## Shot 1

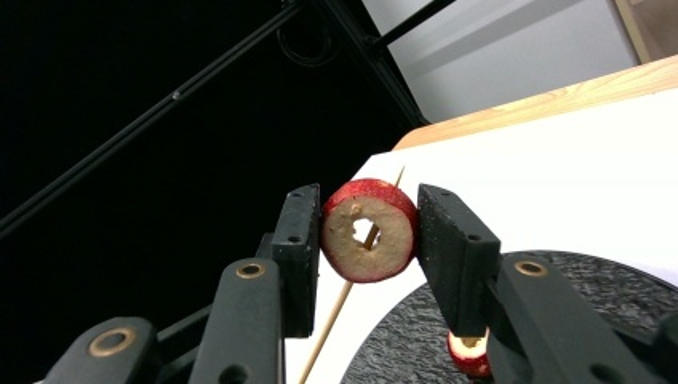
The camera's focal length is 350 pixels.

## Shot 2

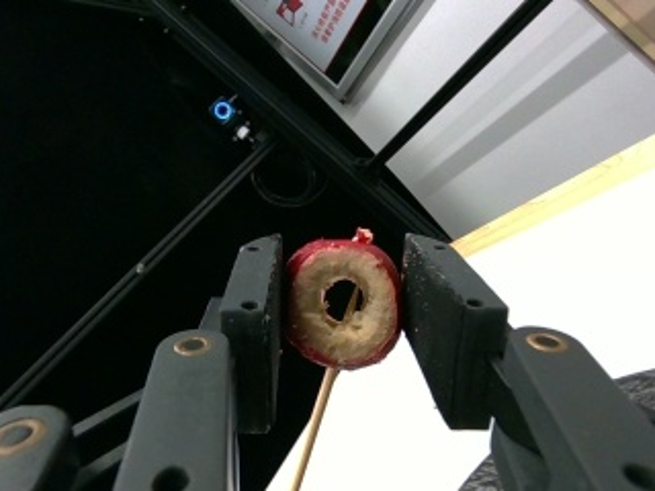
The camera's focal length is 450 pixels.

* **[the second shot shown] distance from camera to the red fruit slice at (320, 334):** 0.083 metres.
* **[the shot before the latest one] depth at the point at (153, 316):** 1.149 metres.
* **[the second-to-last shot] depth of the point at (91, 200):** 1.050 metres.
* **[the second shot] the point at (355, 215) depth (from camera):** 1.625 metres.
